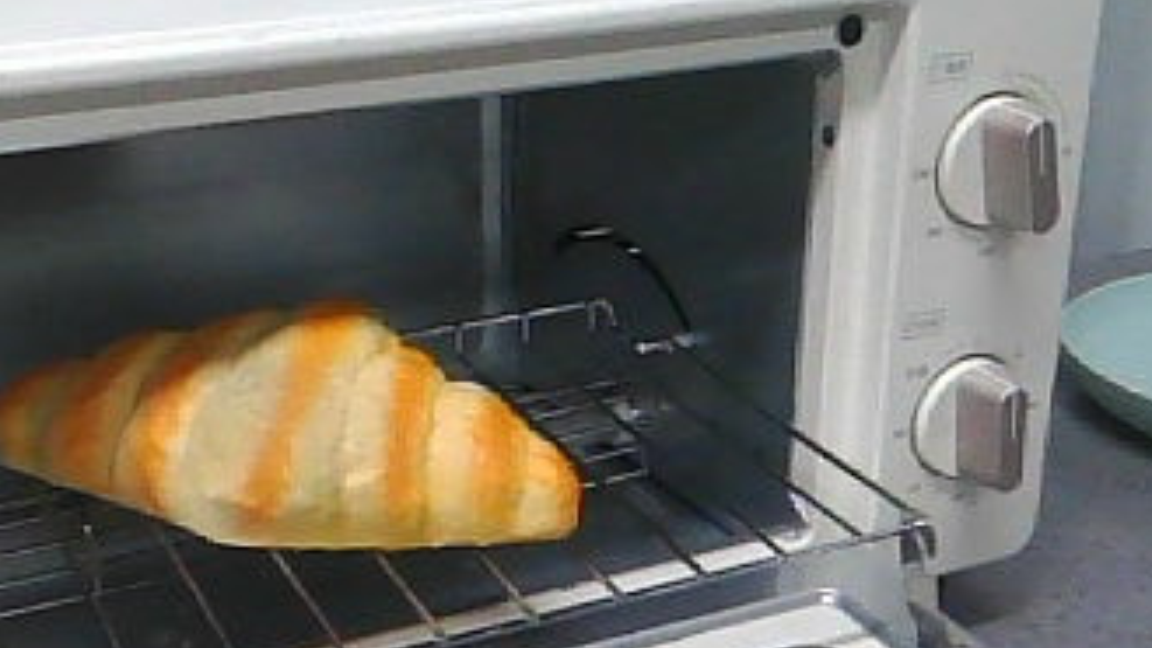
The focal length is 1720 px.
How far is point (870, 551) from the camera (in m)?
0.473
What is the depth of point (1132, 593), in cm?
54.9
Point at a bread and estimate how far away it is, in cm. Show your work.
Location: (299, 425)
Edge pixels: (285, 313), (285, 544)
Apparent size = 544 - 313 = 231 px
True size: about 5.8 cm
Distance = focal length * true size / apparent size = 1720 * 5.8 / 231 = 43.2 cm
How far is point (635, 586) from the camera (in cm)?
47.9
